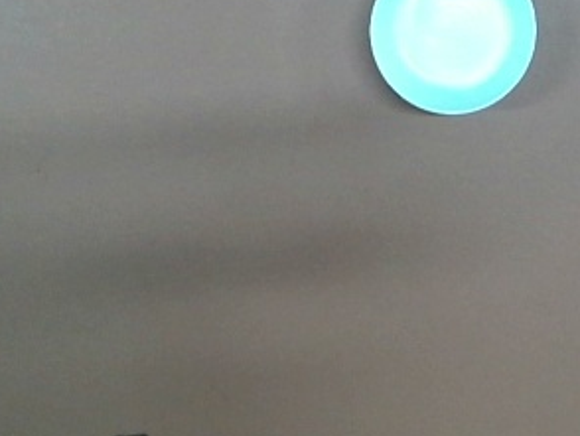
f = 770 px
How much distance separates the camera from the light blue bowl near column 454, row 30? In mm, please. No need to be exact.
About 563 mm.
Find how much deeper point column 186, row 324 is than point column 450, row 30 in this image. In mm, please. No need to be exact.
About 121 mm.
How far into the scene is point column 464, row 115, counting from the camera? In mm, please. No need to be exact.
About 588 mm.
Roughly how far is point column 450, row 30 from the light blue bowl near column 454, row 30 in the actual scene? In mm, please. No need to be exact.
About 3 mm.
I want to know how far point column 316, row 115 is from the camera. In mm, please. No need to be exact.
About 612 mm.
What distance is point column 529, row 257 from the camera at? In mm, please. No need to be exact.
About 608 mm.
